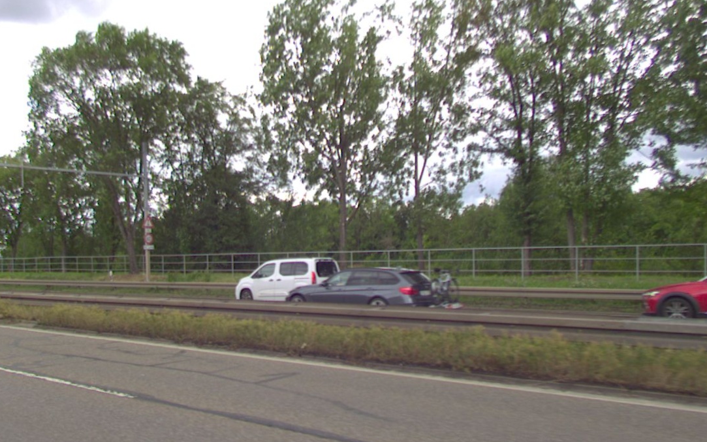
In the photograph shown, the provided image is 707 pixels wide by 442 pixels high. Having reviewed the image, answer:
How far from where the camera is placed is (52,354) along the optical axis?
406 inches

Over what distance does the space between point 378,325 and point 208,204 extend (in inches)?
1279

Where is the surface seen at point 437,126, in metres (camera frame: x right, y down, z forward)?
(4.17, -4.63, 34.17)

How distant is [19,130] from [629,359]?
37241 mm

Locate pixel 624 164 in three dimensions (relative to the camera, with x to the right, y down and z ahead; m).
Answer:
(10.62, -2.12, 27.25)

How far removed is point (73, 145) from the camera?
41184 millimetres

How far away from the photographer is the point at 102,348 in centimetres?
1106

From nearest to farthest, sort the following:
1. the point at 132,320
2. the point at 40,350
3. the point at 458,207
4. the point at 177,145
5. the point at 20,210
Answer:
1. the point at 40,350
2. the point at 132,320
3. the point at 458,207
4. the point at 177,145
5. the point at 20,210

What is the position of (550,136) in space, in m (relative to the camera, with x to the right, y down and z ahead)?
(8.57, -3.54, 30.00)

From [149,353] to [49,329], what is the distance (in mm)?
5750

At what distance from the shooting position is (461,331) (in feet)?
30.7

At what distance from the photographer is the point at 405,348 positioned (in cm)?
953

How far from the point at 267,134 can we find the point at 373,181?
6.77 m

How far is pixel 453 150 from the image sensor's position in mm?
36412

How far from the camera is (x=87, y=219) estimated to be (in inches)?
2068

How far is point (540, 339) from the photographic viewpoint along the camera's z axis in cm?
876

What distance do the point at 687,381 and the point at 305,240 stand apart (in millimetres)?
37678

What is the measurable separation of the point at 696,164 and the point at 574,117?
534 cm

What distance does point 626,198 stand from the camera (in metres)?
27.5

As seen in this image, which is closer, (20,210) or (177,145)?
(177,145)

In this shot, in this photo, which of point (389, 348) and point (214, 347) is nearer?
point (389, 348)

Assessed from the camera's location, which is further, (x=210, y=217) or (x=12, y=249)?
(x=12, y=249)

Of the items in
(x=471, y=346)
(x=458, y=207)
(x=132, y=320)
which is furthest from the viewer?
(x=458, y=207)
